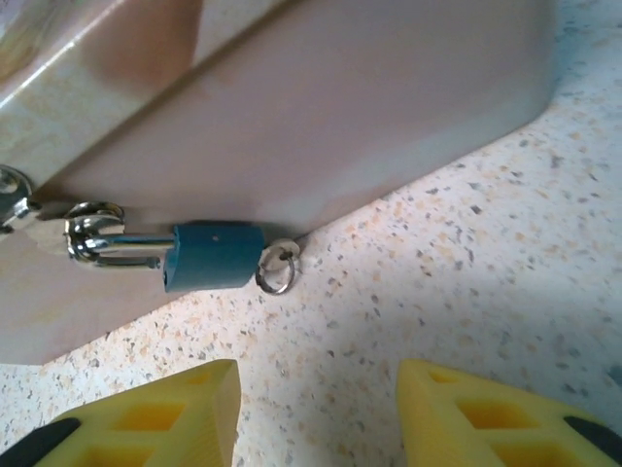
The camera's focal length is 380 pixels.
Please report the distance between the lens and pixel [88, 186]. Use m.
~0.085 metres
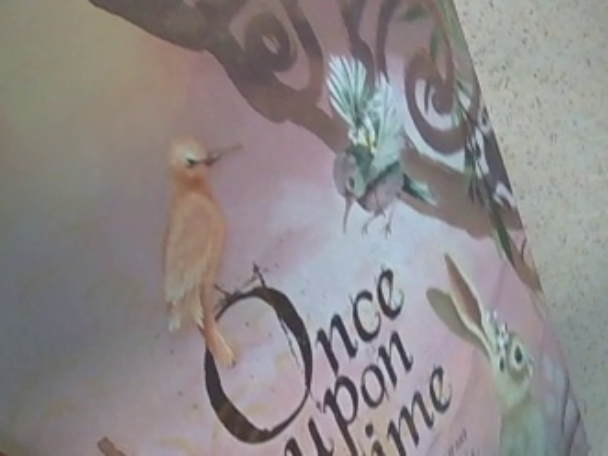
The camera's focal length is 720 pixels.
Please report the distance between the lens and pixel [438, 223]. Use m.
~0.165 metres
